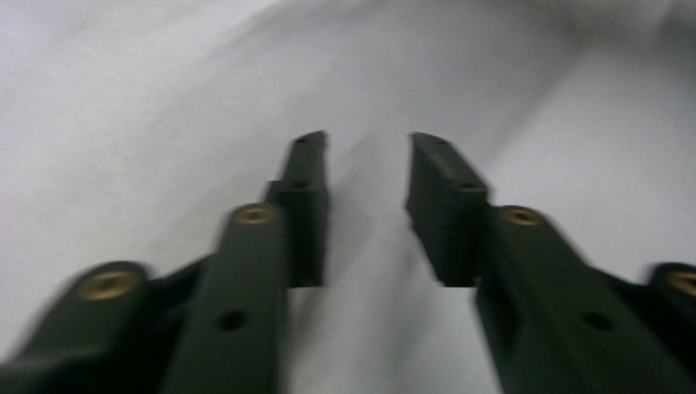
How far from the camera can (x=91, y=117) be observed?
11.9cm

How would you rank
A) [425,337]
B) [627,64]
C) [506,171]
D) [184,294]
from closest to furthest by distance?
[184,294]
[425,337]
[506,171]
[627,64]

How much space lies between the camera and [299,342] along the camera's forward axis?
10.1 cm

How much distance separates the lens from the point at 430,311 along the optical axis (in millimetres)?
111

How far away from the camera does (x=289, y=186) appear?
78 mm

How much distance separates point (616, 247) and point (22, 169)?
20.4cm

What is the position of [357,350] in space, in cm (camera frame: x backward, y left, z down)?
(-10.3, -0.3, 4.4)

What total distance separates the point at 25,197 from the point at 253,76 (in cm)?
8.2

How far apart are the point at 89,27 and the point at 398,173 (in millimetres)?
129

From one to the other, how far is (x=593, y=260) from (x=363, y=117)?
0.10m

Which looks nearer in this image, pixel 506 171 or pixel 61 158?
pixel 61 158

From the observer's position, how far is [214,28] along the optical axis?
0.14 meters

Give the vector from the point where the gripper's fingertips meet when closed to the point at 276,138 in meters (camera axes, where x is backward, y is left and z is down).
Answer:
(-0.020, 0.030, -0.016)

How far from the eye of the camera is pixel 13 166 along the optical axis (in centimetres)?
10.8

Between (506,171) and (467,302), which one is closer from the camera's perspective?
(467,302)

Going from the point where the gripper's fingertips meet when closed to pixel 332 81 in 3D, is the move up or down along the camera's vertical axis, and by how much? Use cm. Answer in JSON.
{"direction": "up", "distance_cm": 4.2}

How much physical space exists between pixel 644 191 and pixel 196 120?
0.18 metres

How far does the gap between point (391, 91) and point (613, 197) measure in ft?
0.33

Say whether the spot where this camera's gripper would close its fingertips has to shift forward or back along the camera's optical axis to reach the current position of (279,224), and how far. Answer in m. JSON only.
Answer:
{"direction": "back", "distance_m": 0.038}

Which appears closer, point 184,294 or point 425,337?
point 184,294

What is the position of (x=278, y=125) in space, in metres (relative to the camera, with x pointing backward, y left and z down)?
(-0.130, 0.026, -0.026)

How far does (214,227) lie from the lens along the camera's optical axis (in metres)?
0.11

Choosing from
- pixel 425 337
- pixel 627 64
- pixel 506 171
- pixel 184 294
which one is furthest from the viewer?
pixel 627 64

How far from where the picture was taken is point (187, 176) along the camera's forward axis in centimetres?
11.6

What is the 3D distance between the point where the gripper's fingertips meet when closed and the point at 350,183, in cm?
1.8

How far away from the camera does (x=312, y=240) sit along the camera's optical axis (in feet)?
0.26

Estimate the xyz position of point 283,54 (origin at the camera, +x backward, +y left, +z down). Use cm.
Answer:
(-14.4, 2.6, -5.8)
